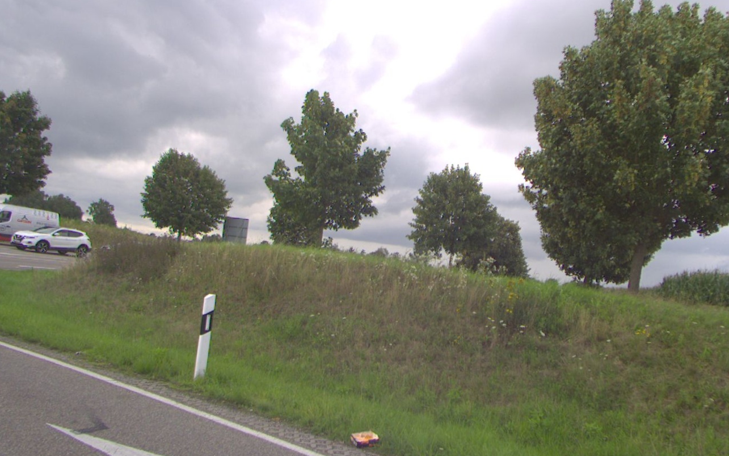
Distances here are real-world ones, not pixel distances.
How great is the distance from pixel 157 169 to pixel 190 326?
180 feet

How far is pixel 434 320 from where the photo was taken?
897 centimetres

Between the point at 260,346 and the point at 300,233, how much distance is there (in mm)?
70761

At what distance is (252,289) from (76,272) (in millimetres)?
7029

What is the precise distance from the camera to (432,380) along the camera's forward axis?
24.6 feet

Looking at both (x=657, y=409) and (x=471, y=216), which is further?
(x=471, y=216)

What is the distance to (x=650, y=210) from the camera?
16.3 m

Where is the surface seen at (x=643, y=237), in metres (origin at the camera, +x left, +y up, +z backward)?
(-8.61, -0.27, -16.77)

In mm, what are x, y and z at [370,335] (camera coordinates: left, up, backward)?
(-109, -1689, -9090)

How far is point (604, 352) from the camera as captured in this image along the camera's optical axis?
7.23 metres

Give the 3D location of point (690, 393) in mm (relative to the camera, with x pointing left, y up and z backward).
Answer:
(-3748, -1822, -6056)

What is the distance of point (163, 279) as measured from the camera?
1337 centimetres

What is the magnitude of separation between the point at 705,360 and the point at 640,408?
116 centimetres

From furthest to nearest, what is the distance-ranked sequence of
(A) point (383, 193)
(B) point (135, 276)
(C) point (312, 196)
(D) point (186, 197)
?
(D) point (186, 197) > (A) point (383, 193) > (C) point (312, 196) > (B) point (135, 276)

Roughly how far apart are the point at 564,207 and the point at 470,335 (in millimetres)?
9942

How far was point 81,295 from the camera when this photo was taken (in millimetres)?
13426

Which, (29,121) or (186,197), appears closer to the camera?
(29,121)

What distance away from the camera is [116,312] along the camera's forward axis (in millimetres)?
11858

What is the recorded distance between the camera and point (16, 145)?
46.0 m

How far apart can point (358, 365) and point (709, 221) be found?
1294cm

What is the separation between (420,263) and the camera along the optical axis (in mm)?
10913

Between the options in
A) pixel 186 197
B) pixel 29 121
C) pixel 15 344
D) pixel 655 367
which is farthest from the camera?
pixel 186 197

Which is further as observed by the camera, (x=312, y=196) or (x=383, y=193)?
(x=383, y=193)
